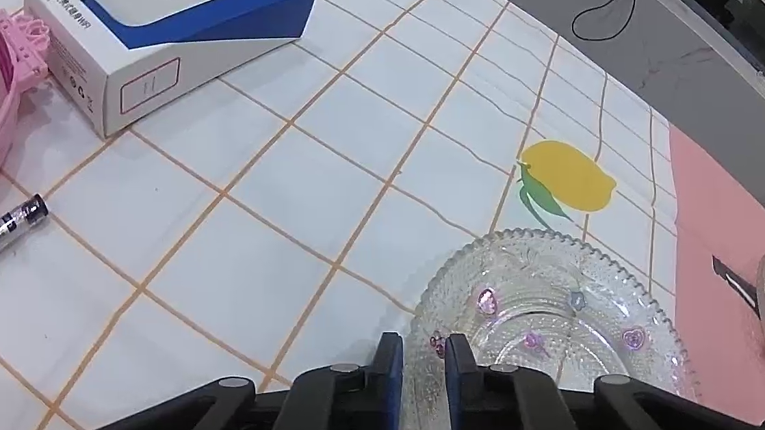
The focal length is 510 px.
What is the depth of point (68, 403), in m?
0.112
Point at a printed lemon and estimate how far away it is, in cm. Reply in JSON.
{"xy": [558, 166], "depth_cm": 27.6}
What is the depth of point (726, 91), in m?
1.186
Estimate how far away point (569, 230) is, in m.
0.249
